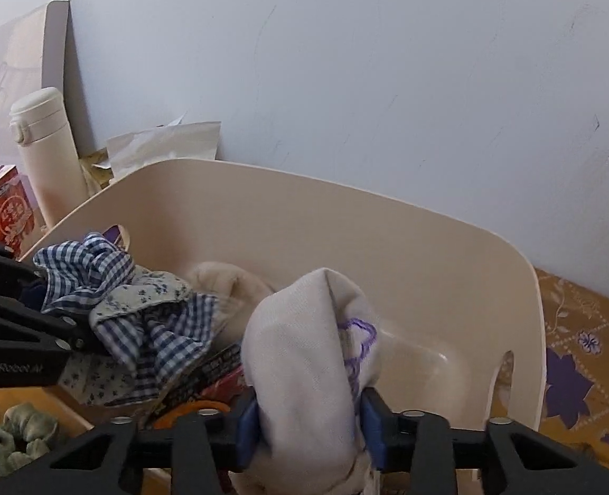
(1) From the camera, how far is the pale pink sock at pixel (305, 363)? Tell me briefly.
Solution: It's roughly 11.1 cm from the lens.
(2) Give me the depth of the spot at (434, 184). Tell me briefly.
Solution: The camera is 38.9 cm from the spot at (434, 184).
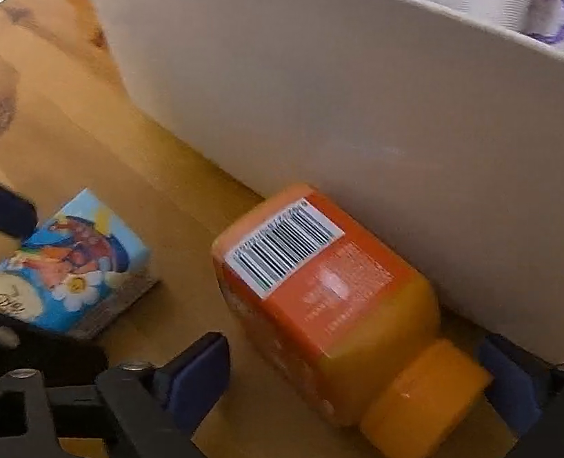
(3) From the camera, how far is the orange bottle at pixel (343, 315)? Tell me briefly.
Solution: It's roughly 11.8 cm from the lens.
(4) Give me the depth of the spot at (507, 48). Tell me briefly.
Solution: The camera is 7.5 cm from the spot at (507, 48).
